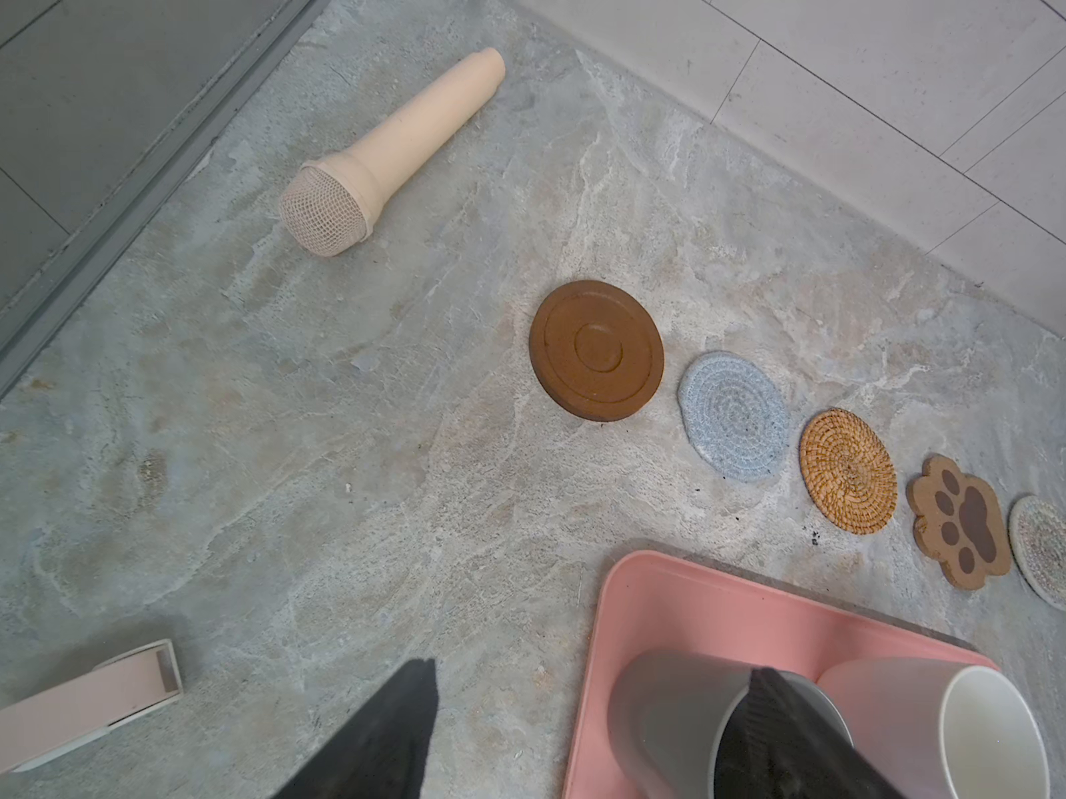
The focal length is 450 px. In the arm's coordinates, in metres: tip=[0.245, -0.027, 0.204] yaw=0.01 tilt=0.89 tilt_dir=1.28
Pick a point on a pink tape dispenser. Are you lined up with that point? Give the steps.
Pink tape dispenser: at (78, 698)
Spot straight below the gripper: (483, 629)
Gap right in the image ≈ -0.166 m
Gap up in the image ≈ -0.021 m
Image right, in the arm's axes = (cos(yaw), sin(yaw)) = (cos(0.01), sin(0.01)) = (1.000, 0.010)
Image up, in the arm's axes = (-sin(yaw), cos(yaw)) = (-0.010, 1.000)
Move = gap right × image right + gap up × image up = -0.166 × (1.000, 0.010) + (-0.021) × (-0.010, 1.000) = (-0.166, -0.023) m
Goal = tip + move = (0.245, -0.027) + (-0.166, -0.023) = (0.079, -0.050) m
Distance to move = √((-0.166)² + (-0.023)²) = 0.168 m
Lined up (within 0.02 m)? 0.168 ≥ 0.02, so no
